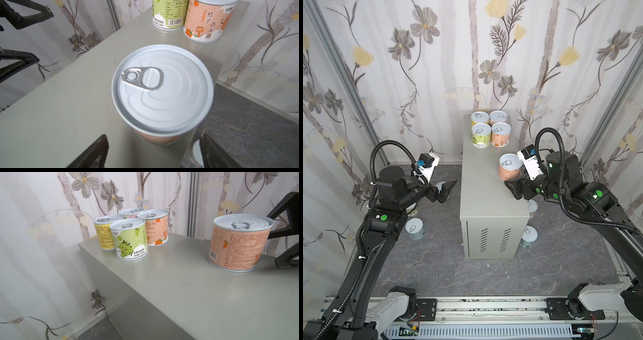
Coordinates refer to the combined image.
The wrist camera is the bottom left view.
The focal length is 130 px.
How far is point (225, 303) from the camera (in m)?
0.158
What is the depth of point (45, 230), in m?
0.405
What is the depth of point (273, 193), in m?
0.539
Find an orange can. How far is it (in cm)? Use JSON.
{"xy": [238, 244], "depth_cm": 18.3}
